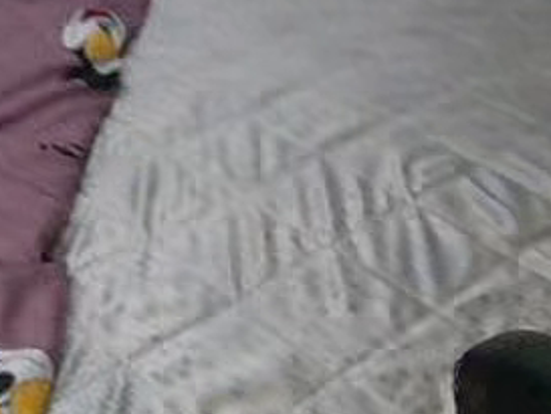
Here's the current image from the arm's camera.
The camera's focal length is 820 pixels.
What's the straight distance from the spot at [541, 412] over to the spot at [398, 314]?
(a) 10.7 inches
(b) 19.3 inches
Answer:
b
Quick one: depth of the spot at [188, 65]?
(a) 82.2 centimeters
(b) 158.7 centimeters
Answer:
a
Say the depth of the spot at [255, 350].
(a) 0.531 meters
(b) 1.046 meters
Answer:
a
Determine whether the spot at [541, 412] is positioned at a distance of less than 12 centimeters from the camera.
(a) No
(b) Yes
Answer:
b
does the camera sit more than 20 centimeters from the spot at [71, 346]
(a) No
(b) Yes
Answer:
b
